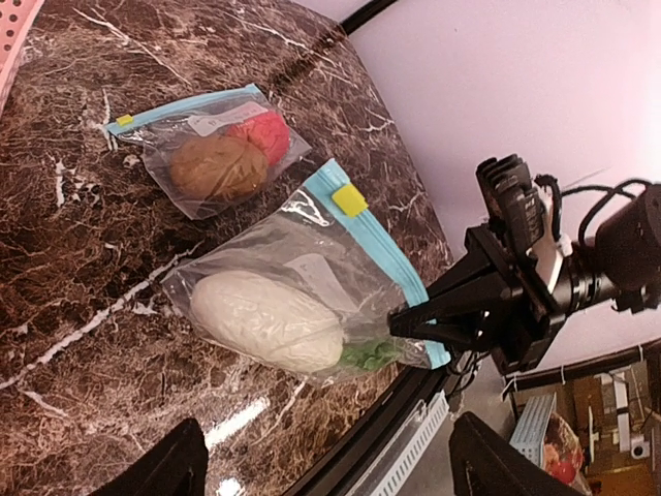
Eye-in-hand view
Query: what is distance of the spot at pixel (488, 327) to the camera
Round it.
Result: Approximately 0.22 metres.
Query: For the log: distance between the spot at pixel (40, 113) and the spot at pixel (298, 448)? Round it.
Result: ~0.38 metres
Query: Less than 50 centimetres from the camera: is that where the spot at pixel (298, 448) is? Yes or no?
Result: Yes
